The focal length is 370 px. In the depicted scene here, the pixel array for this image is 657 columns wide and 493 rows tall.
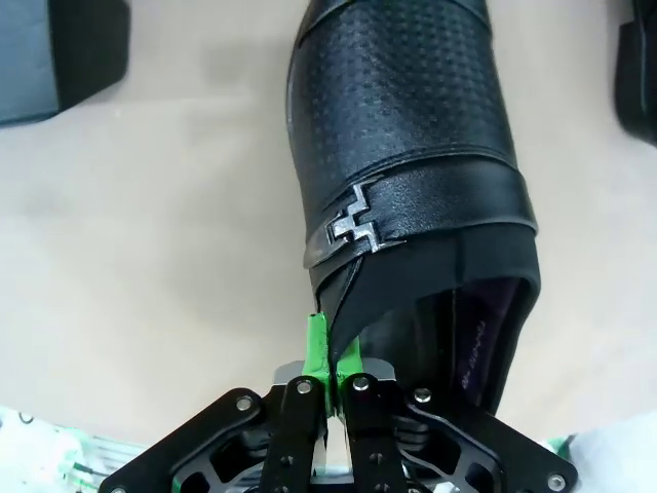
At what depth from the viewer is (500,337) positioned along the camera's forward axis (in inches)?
4.87

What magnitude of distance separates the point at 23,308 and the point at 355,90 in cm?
28.4

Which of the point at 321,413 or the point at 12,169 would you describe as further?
the point at 12,169

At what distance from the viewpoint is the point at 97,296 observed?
0.216 meters

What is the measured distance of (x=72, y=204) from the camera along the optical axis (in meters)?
0.190

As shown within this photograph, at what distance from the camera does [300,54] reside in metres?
0.135

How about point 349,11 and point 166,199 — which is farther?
point 166,199

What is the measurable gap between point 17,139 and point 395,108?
8.96 inches

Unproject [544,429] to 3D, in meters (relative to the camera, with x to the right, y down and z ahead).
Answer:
(0.214, 0.171, 0.300)

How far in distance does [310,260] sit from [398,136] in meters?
0.052

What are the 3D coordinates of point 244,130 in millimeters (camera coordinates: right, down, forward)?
(-43, -65, 181)

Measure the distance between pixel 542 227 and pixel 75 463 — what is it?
0.711 m

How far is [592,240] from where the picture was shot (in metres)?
0.217

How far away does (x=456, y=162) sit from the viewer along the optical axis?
10.7cm

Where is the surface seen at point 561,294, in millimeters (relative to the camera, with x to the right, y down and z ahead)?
(168, 26, 233)

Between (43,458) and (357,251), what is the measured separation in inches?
24.64

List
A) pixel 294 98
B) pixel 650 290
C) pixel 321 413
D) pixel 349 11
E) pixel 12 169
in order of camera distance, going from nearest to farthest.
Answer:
pixel 321 413 < pixel 349 11 < pixel 294 98 < pixel 12 169 < pixel 650 290

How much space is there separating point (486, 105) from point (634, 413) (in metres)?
0.453

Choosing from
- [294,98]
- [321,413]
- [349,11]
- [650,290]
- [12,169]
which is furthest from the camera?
[650,290]

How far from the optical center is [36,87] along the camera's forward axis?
0.106m

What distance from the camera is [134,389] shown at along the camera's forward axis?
0.251 meters

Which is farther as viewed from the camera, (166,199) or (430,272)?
(166,199)

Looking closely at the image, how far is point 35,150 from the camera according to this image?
17.3cm
